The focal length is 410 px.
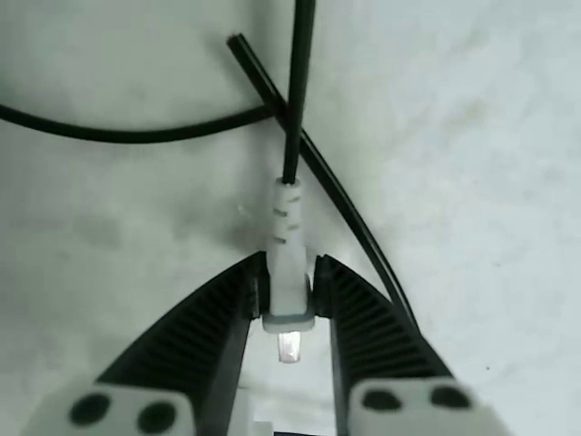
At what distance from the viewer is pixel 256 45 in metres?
0.098

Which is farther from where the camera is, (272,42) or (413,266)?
(413,266)

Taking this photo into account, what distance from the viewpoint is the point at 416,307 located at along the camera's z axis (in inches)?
5.16

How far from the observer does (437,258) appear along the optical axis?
4.86 inches

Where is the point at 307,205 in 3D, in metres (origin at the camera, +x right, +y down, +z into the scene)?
(0.002, -0.004, 0.116)

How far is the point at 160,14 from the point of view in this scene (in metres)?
0.096

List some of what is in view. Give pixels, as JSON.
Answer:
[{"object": "black cables", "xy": [136, 136]}]

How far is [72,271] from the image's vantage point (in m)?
0.127

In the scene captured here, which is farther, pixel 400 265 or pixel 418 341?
pixel 400 265

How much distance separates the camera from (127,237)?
12.1 centimetres

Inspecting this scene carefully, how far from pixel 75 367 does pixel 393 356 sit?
0.379 feet

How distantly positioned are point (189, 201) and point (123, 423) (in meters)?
0.061

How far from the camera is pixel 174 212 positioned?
11.8 centimetres

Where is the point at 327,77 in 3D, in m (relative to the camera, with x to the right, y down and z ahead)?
(0.007, -0.035, 0.101)

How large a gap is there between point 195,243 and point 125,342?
0.155ft

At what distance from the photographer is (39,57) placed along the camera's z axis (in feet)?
0.328

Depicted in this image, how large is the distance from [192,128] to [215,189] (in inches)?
0.70
